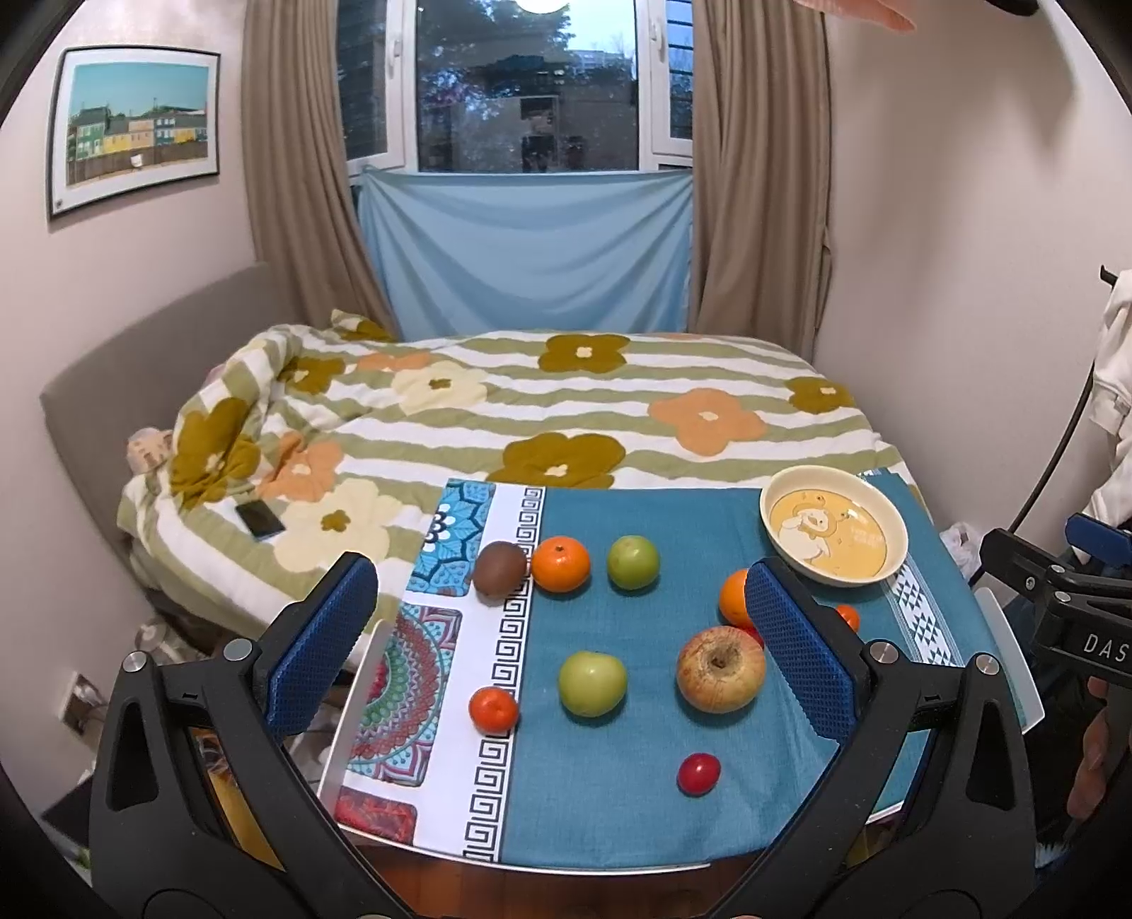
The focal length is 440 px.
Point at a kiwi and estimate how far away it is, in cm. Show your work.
Position in the image: (499, 568)
Endpoints: (474, 567), (526, 573)
Size in the image = sqrt((526 - 474)**2 + (573 - 567)**2) = 52 px
Real size ~ 5.0 cm
Depth = focal length * real size / size in the image = 440 * 5.0 / 52 = 42.3 cm
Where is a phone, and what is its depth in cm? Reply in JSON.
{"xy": [261, 519], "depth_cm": 72.3}
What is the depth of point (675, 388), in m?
1.137
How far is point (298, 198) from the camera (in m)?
1.276
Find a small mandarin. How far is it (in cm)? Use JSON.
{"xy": [493, 709], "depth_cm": 27.6}
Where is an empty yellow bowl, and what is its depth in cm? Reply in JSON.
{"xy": [834, 525], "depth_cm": 45.2}
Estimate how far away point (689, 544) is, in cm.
45.7
